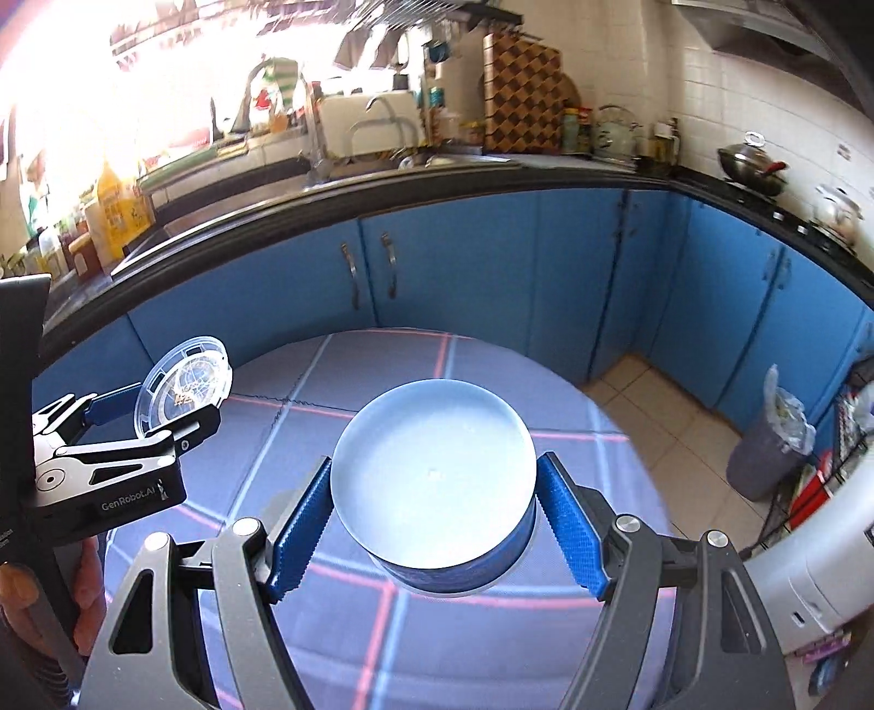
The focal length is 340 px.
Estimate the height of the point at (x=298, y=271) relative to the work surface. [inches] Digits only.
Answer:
3.4
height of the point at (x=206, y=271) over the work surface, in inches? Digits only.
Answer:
5.4
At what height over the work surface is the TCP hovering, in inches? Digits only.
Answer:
5.7
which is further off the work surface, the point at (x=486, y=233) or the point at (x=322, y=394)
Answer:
point at (x=486, y=233)
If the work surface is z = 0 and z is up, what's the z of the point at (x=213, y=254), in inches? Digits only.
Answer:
6.1
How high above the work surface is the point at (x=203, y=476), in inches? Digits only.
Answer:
0.0
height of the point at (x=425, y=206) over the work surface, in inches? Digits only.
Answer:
5.2
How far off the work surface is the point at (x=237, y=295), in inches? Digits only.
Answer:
3.4
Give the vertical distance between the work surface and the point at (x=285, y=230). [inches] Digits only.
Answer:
5.9
